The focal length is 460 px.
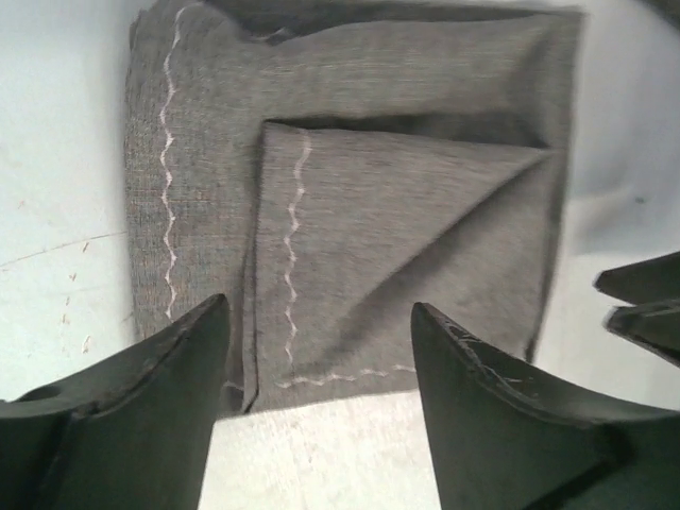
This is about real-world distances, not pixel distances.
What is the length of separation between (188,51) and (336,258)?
13.9 centimetres

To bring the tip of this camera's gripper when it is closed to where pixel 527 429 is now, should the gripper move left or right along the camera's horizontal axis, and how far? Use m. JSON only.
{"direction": "right", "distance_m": 0.034}

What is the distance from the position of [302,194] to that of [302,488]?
230mm

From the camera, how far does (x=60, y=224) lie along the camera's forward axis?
0.237 metres

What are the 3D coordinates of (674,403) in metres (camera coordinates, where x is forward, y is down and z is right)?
(0.426, 0.136, 0.306)

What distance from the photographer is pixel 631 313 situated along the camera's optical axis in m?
0.254

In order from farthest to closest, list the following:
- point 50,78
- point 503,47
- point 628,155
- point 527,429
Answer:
point 628,155 → point 503,47 → point 50,78 → point 527,429

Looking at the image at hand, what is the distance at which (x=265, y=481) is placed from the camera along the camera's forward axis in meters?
0.330

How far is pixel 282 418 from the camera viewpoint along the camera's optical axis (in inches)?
12.44

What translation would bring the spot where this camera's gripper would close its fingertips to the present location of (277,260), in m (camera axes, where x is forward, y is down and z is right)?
(0.123, -0.015, -0.030)

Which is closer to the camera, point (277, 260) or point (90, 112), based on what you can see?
point (90, 112)

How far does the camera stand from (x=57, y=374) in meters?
0.263

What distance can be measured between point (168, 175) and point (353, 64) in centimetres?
11.3

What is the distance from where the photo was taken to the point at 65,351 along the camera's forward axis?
0.853 ft

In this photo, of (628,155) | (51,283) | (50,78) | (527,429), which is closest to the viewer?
(527,429)

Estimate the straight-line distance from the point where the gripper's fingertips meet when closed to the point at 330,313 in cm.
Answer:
14.6

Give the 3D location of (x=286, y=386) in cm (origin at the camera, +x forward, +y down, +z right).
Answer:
(30.1, 8.7, -3.6)

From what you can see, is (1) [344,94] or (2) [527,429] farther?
(1) [344,94]

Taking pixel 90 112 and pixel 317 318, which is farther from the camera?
pixel 317 318

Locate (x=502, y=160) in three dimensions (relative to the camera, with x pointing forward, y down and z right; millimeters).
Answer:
(262, -53, 91)

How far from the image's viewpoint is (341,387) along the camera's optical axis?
1.026ft

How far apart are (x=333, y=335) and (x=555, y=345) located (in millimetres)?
187

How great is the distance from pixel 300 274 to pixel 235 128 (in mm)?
96

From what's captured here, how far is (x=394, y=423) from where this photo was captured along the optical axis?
1.136 ft

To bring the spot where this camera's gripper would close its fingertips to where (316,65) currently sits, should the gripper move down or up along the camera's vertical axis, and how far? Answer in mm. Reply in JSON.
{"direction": "up", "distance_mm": 111}

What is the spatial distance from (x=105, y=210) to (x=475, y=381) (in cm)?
22.2

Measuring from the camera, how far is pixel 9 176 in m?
0.224
